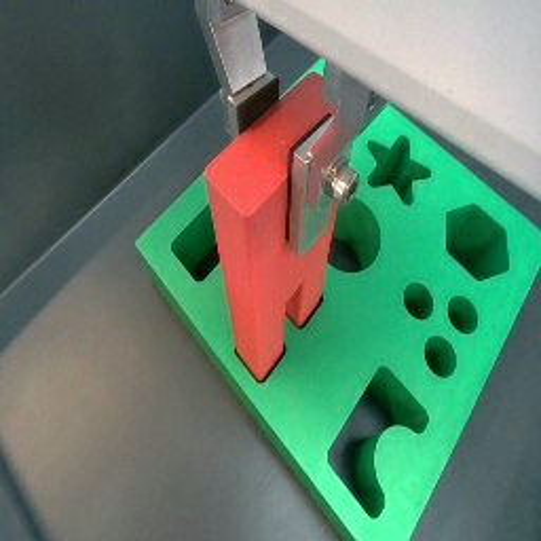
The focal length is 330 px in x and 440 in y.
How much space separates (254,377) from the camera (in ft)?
0.70

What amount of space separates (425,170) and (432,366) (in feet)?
0.40

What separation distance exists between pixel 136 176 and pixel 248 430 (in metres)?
0.21

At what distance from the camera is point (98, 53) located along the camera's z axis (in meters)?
0.27

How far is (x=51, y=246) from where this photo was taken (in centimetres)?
29.6

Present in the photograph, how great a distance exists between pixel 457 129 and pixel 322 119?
0.07 metres

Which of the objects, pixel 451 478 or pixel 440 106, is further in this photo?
pixel 451 478

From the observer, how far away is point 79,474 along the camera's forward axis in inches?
9.21

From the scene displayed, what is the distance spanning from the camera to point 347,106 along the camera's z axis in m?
0.10

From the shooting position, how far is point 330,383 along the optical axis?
0.21 meters

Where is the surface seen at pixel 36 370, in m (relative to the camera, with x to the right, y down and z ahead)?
(-0.180, 0.060, 0.258)

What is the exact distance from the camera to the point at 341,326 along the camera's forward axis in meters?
0.23

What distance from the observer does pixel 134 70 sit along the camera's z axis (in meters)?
0.29

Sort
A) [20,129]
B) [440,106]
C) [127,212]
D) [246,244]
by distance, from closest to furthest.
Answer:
[440,106] → [246,244] → [20,129] → [127,212]

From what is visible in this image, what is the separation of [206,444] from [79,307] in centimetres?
13.9

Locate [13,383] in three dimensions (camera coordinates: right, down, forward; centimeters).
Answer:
(-19.5, 6.6, 25.4)

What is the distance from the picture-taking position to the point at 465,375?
0.21m

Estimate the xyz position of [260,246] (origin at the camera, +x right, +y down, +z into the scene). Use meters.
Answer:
(-0.001, -0.007, 0.128)

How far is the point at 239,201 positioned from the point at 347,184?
0.04m

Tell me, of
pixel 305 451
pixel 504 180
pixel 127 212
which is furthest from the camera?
pixel 504 180

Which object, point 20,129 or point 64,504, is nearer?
point 64,504

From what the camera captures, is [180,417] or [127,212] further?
[127,212]

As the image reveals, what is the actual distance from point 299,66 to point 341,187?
316 millimetres
